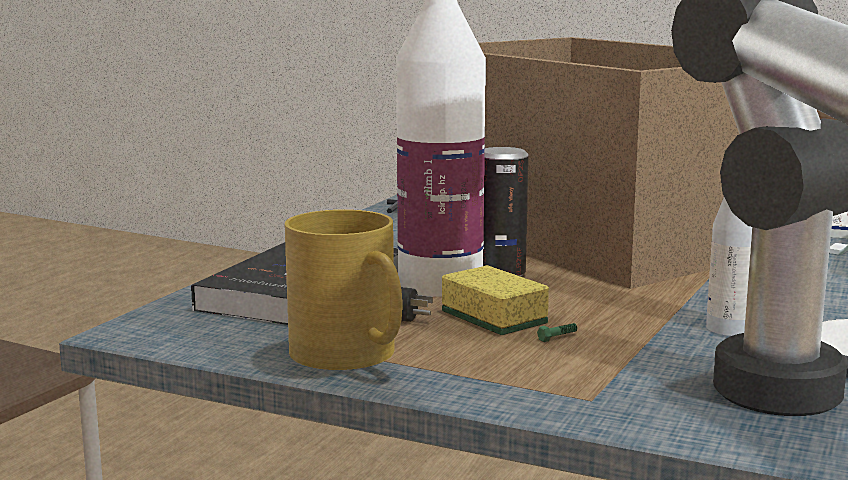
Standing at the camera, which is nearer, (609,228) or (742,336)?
(742,336)

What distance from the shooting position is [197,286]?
104.8 cm

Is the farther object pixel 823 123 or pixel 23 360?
pixel 23 360

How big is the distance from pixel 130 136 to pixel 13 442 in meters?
2.124

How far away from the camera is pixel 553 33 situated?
11.692 feet

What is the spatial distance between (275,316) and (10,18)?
4226mm

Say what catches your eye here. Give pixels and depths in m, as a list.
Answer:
- mug (341, 289): 0.885 m
- bolt (555, 331): 0.970 m

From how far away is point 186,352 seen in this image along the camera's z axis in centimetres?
94.4

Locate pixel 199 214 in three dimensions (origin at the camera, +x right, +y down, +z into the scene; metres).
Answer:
(-0.919, -0.104, 4.485)

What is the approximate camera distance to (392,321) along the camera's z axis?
2.866ft

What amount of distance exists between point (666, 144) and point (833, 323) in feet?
0.832

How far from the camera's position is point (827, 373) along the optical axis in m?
0.807

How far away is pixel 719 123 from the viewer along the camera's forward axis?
1146 millimetres

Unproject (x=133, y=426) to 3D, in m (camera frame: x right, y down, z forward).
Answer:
(-0.733, 0.471, 2.767)

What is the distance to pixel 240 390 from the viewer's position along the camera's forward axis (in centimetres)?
89.7

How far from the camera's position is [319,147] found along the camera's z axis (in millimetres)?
4118

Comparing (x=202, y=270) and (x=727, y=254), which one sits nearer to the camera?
(x=727, y=254)

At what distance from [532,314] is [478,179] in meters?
0.160
